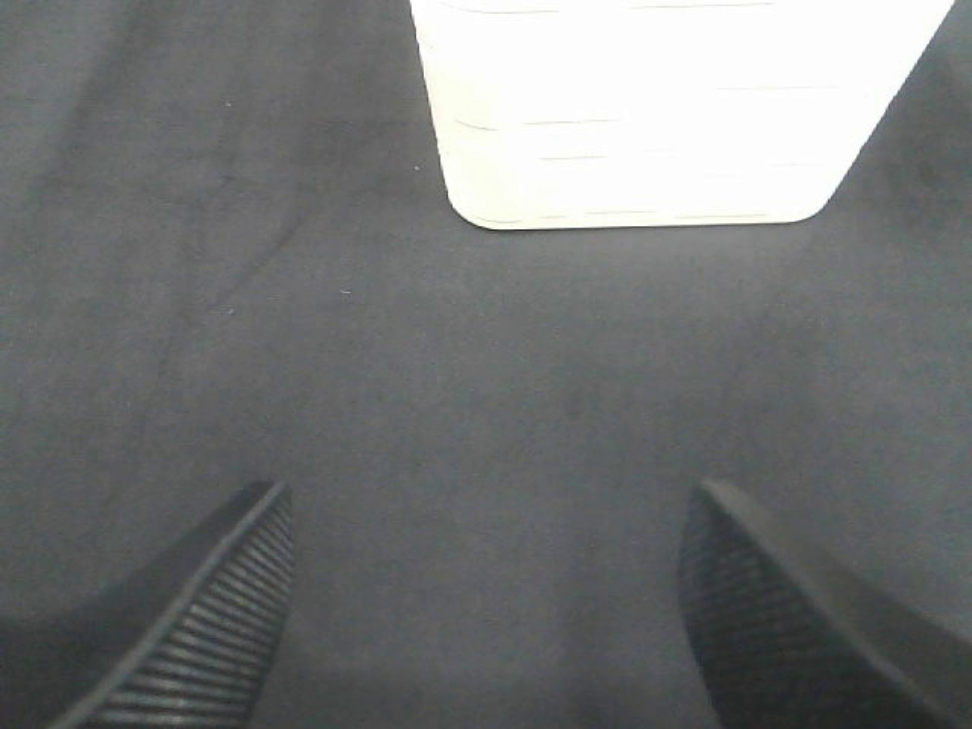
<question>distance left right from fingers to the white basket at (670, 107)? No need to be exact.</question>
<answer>3 in to the right</answer>
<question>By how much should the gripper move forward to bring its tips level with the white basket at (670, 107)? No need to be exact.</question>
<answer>10 in</answer>
